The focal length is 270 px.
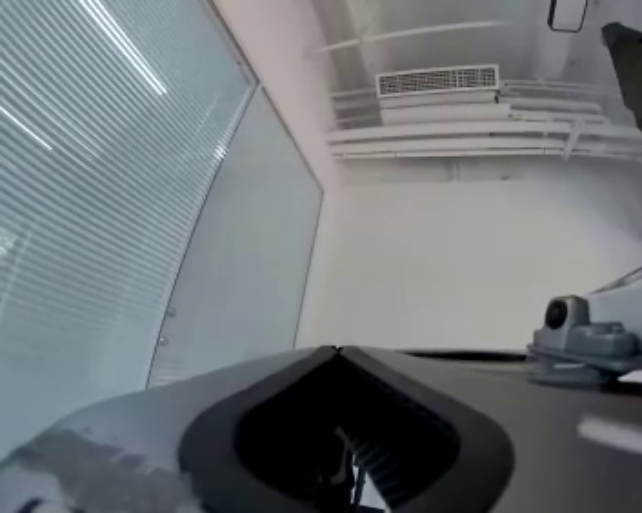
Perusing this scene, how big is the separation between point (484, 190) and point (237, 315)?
6.895 feet

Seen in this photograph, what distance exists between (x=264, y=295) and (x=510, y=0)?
258.7 centimetres

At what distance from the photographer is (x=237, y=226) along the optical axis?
123.4 centimetres

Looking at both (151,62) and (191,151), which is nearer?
(151,62)

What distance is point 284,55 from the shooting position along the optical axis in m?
1.35

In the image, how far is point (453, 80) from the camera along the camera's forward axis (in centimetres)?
154.0

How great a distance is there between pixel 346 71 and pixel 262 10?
3.545ft

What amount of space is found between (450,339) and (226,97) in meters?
1.95

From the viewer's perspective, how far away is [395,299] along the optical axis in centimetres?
193.7

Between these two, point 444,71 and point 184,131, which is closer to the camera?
point 184,131

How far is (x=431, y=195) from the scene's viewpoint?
2.14 m

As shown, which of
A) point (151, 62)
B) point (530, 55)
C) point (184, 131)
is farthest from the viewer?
point (530, 55)

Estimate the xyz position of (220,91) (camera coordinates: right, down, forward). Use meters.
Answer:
(-0.436, -0.685, 0.992)

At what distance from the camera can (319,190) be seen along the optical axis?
6.971 feet

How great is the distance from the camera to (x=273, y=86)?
1310 millimetres

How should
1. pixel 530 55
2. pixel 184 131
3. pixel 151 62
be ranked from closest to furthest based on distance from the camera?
pixel 151 62 → pixel 184 131 → pixel 530 55

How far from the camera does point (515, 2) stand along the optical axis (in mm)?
1161

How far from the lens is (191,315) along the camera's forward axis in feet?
3.35

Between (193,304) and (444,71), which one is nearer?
(193,304)

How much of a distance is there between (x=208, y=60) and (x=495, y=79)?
184.4cm

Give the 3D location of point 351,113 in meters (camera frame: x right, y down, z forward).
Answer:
(0.273, -1.246, 2.178)

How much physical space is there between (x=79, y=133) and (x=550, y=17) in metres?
2.21

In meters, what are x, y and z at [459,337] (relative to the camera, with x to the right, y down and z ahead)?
(0.925, 0.575, 1.764)
